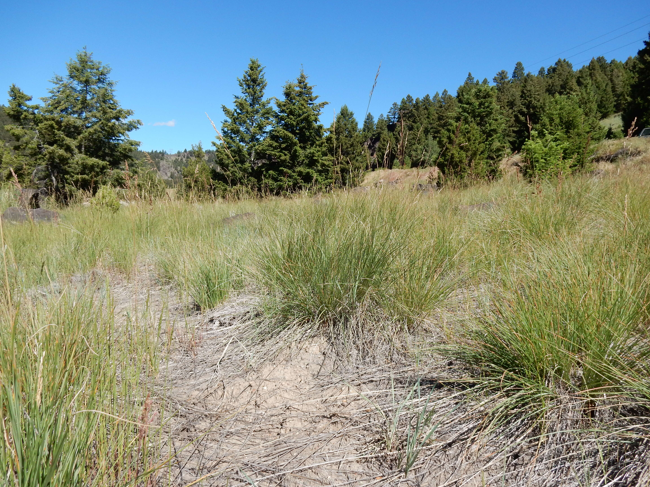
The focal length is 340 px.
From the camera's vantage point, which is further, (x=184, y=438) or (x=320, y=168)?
(x=320, y=168)

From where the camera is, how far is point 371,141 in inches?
1649

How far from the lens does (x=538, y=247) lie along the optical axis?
234cm

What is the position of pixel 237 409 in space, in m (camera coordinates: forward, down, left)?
(1.55, 0.77, 0.41)

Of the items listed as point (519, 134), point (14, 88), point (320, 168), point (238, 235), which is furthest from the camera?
point (519, 134)

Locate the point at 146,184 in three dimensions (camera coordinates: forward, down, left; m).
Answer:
(5.53, -0.97, 2.94)

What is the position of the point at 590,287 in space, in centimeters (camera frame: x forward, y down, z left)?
(132, 18, -105)

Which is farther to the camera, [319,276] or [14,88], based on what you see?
[14,88]

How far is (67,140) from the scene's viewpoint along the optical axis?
19.0 m

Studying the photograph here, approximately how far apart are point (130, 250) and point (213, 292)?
1.60 m

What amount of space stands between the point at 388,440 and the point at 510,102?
43048 mm

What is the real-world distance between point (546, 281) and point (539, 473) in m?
0.86

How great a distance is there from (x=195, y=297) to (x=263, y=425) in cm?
133

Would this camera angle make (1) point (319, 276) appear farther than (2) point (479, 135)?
No

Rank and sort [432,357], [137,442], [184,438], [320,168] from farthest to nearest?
[320,168]
[432,357]
[184,438]
[137,442]

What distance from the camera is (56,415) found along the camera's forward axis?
0.97m

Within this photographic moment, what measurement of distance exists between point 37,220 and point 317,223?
5465mm

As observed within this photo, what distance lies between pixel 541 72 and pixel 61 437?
83764mm

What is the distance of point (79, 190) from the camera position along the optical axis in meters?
6.32

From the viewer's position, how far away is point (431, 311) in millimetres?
1962

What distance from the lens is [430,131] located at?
65.9ft

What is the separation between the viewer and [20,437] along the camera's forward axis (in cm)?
79

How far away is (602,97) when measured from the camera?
38781 mm
